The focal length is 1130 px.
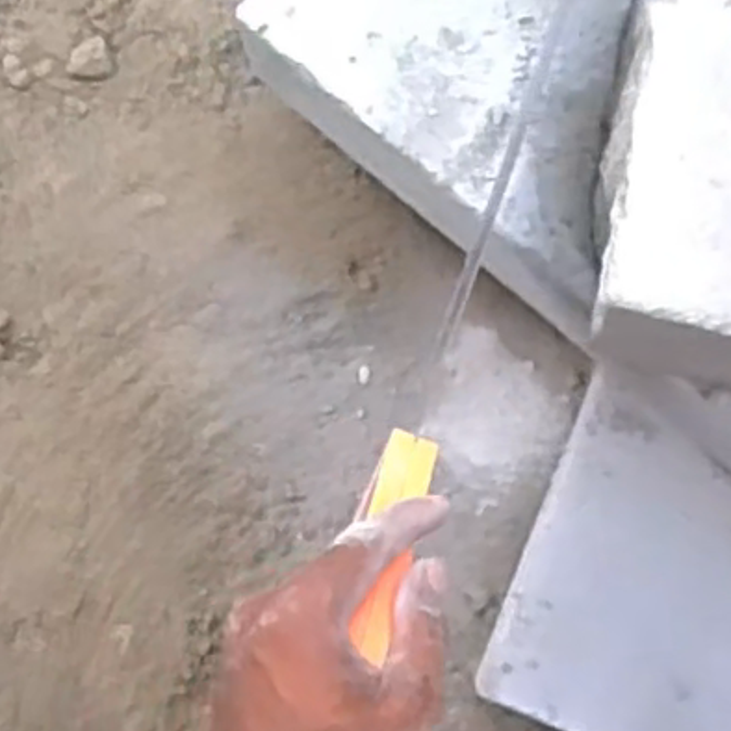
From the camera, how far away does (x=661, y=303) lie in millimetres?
485

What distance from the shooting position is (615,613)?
627 mm

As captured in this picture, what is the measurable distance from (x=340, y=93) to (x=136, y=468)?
27.6 cm

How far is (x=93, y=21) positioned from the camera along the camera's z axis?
2.699 ft

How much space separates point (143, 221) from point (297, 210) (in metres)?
0.105

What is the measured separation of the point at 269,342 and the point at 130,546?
0.160 meters

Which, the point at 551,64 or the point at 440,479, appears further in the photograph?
the point at 440,479

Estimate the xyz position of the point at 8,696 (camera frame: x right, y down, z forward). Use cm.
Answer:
(-21.7, 20.2, 69.4)

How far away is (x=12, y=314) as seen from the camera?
0.766m

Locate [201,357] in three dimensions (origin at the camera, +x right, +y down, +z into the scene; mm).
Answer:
(-108, -5, 752)

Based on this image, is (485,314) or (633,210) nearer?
(633,210)

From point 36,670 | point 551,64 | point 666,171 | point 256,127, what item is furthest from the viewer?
point 256,127

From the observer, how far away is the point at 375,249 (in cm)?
76.4

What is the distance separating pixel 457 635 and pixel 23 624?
0.883ft

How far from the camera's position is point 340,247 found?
0.766 meters

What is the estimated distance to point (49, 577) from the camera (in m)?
0.711

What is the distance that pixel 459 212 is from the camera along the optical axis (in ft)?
2.018

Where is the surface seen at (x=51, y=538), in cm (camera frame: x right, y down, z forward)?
(-19.8, 10.9, 71.7)

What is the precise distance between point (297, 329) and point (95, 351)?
0.441 ft

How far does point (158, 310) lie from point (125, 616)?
0.201 meters

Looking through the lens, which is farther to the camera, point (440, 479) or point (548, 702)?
point (440, 479)

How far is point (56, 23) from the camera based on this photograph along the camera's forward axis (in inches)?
32.54

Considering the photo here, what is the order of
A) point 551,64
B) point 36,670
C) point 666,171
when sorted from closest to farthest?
1. point 666,171
2. point 551,64
3. point 36,670
